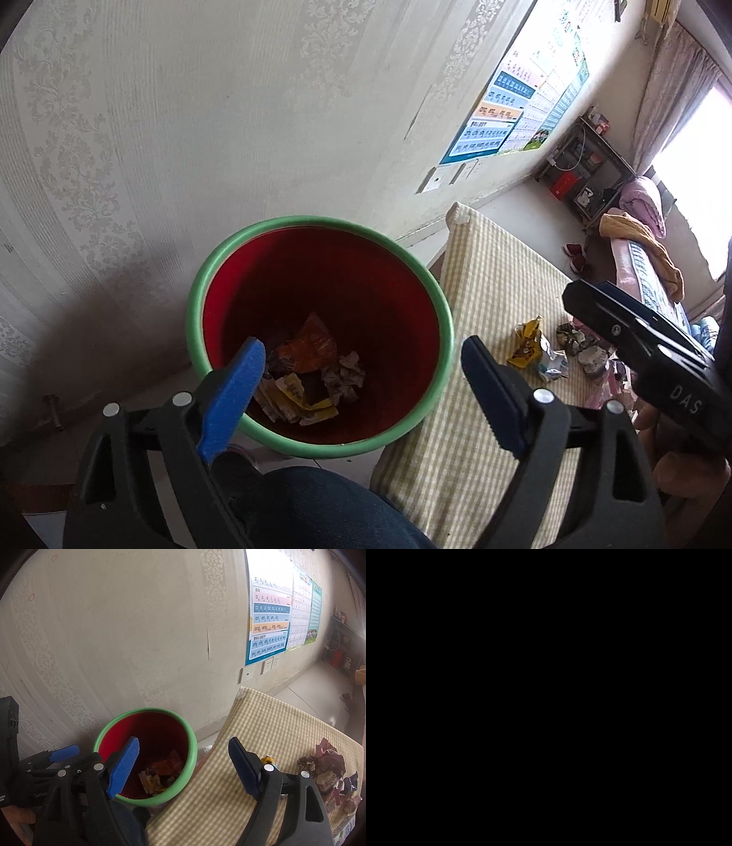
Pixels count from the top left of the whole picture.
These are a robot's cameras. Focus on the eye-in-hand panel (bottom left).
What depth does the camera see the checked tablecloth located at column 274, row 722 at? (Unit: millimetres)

Approximately 300 millimetres.

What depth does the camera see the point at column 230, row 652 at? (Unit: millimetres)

Approximately 489 millimetres.

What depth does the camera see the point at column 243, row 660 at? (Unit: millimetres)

Approximately 549 millimetres.

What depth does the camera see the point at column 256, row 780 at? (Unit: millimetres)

Approximately 65 millimetres.

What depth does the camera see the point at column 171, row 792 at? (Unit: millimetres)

Approximately 208 millimetres.

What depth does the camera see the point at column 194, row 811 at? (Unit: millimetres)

Approximately 202 millimetres.

